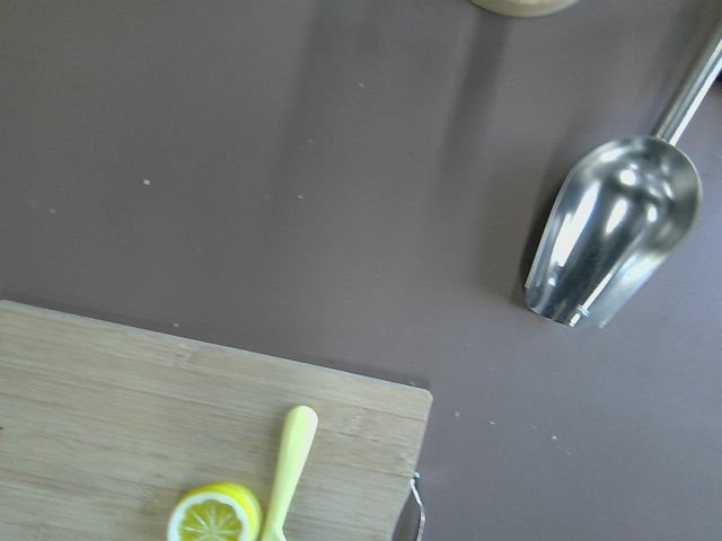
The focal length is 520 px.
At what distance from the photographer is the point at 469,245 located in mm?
403

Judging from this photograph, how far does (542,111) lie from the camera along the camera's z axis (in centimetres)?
40.1

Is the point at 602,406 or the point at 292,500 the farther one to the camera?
the point at 602,406

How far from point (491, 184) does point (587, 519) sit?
27.8cm

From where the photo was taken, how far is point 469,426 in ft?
1.339

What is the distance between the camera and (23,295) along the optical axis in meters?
0.387

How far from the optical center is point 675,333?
1.358 feet

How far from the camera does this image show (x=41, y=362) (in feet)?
1.221

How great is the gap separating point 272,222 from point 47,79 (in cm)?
19.4

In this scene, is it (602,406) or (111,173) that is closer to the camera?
(111,173)

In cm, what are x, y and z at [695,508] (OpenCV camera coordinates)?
(27.0, 19.5, 42.0)

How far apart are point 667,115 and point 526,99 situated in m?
0.106

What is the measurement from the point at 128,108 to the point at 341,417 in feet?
0.912

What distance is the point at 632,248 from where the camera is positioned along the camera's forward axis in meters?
0.381

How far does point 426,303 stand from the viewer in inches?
15.86

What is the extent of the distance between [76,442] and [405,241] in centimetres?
28.2

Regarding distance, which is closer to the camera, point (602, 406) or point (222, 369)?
point (222, 369)

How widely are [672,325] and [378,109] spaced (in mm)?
287

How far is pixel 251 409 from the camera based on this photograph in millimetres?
382

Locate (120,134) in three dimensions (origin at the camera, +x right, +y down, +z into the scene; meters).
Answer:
(-0.180, -0.100, 0.387)

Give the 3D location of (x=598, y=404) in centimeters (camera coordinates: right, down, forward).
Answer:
(18.7, 10.7, 41.3)
